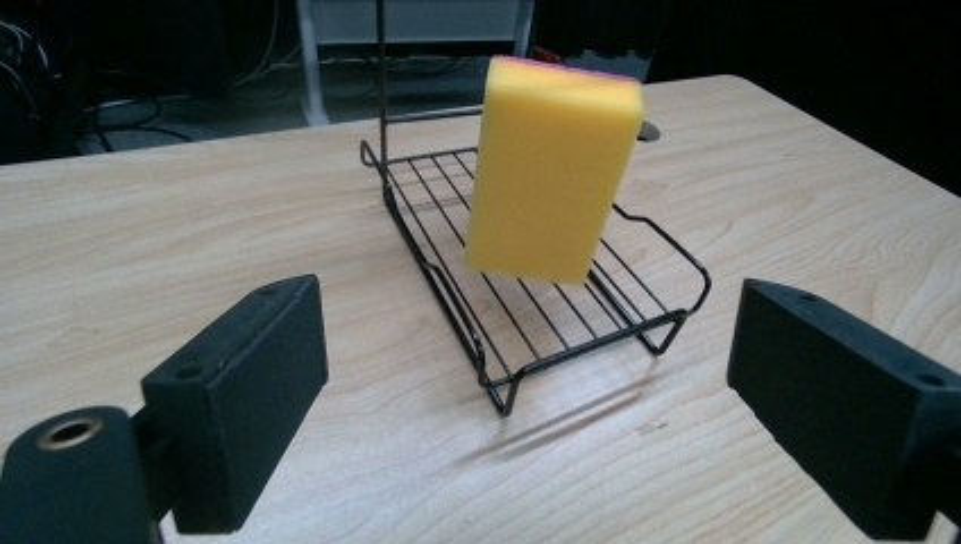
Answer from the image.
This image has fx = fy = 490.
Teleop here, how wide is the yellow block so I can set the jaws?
2.6 in
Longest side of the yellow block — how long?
4.3 in
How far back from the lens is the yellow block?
8.3 in
